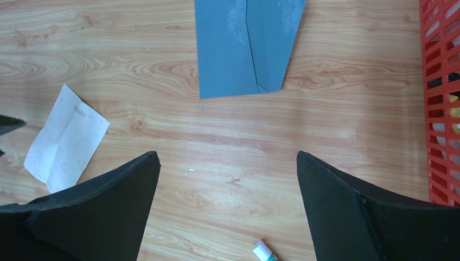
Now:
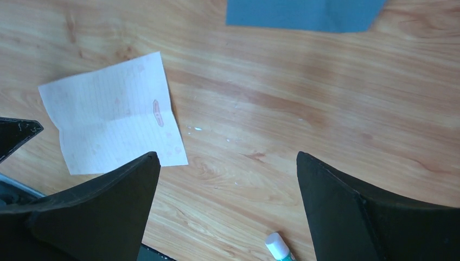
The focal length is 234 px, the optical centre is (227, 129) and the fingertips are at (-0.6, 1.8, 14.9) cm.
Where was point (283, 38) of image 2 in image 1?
[236, 101]
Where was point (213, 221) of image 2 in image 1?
[212, 242]
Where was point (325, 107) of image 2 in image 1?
[270, 139]
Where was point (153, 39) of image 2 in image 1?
[155, 114]
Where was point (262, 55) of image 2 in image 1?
[225, 113]
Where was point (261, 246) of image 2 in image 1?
[252, 256]
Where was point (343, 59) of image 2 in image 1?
[273, 107]
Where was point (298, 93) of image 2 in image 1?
[252, 133]
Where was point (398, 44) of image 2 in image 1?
[300, 94]
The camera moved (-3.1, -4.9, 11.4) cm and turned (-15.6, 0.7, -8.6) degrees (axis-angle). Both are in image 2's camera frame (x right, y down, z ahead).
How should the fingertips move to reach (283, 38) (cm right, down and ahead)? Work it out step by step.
Same point in image 1: (236, 101)
Lens distortion: small
Without the rotation = (236, 101) rotated by (15.6, -0.7, 8.6) degrees = (243, 34)
Shift in x = 243 - 283 = -40 px
Pixels from centre = 243 - 227 = 16 px
Depth = (focal length * move right - pixels from centre * move ahead) / shift = (234 * (-3.1) - 16 * 11.4) / (-40) = (-725.4 - 182.4) / (-40) = -907.8 / (-40) = 22.7 cm
Right of the camera = (x - centre x) * depth / focal length = (283 - 227) * 22.7 / 234 = 5.4 cm
Down from the camera = (y - centre y) * depth / focal length = (38 - 129) * 22.7 / 234 = -8.8 cm
Offset = (right, down, depth) - fingertips = (5.4, -8.8, 22.7) - (-0.6, 1.8, 14.9) = (6.0, -10.6, 7.8) cm
Would closing now pinch that exact spot? no
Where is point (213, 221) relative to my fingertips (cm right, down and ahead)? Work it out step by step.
Same point in image 1: (212, 242)
Lens distortion: small
Without the rotation = (212, 242) rotated by (15.6, -0.7, 8.6) degrees = (200, 168)
Shift in y = 168 - 221 = -53 px
Pixels from centre = 168 - 129 = 39 px
Depth = (focal length * move down - pixels from centre * move ahead) / shift = (234 * (-4.9) - 39 * 11.4) / (-53) = (-1146.6 - 444.6) / (-53) = -1591.2 / (-53) = 30.0 cm
Right of the camera = (x - centre x) * depth / focal length = (213 - 227) * 30.0 / 234 = -1.8 cm
Down from the camera = (y - centre y) * depth / focal length = (221 - 129) * 30.0 / 234 = 11.8 cm
Offset = (right, down, depth) - fingertips = (-1.8, 11.8, 30.0) - (-0.6, 1.8, 14.9) = (-1.2, 10.0, 15.1) cm
Would closing now pinch that exact spot? no
